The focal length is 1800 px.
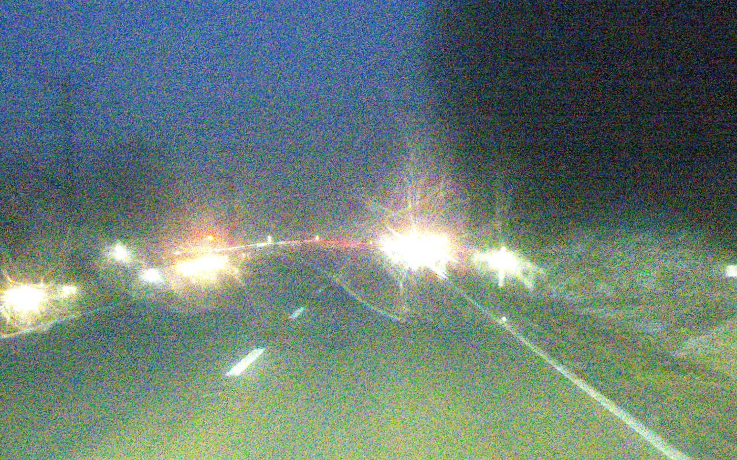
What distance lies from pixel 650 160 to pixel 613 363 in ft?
81.9

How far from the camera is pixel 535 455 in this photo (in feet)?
39.4

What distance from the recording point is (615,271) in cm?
3749

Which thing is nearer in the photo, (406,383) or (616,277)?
(406,383)

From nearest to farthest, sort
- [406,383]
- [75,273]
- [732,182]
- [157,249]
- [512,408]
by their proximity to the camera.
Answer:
[512,408] < [406,383] < [732,182] < [157,249] < [75,273]

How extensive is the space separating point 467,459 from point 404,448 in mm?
749

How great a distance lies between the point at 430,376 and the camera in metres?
18.5

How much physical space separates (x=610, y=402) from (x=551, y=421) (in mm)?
1742

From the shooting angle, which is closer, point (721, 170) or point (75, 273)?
point (721, 170)

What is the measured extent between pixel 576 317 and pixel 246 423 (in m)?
14.5

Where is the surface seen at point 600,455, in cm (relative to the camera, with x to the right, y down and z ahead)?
(156, 151, 1207)

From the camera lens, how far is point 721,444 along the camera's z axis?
12.8 m

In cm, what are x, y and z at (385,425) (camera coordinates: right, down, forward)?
(12, 148, 1371)

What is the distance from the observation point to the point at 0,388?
1668cm

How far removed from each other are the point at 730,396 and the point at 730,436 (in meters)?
2.56

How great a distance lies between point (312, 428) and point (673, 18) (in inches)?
1057

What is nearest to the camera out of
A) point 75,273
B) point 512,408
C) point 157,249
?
point 512,408

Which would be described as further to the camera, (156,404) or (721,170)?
(721,170)

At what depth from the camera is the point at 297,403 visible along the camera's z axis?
49.6 ft

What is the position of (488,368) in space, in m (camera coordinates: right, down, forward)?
(1.27, 1.46, 19.10)

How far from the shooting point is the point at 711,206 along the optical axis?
1434 inches

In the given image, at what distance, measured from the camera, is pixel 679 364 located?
698 inches

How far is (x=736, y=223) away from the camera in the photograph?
3471cm
